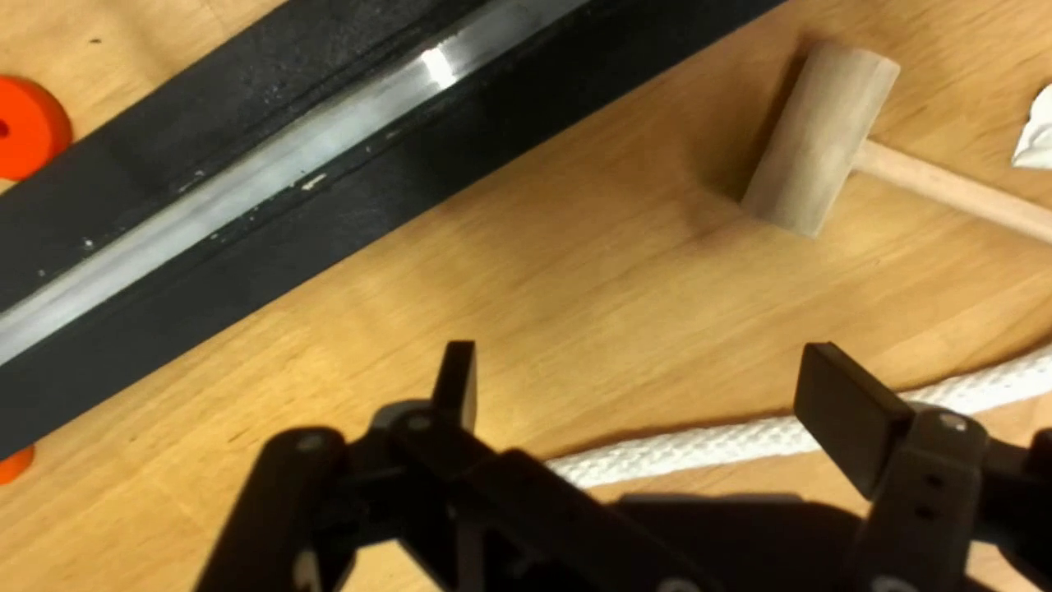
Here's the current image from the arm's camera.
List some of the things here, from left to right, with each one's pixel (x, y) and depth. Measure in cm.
orange plastic disc: [11, 468], 27.0 cm
orange plastic disc: [34, 127], 22.3 cm
wooden mallet: [823, 129], 21.5 cm
white braided rope: [1029, 376], 25.3 cm

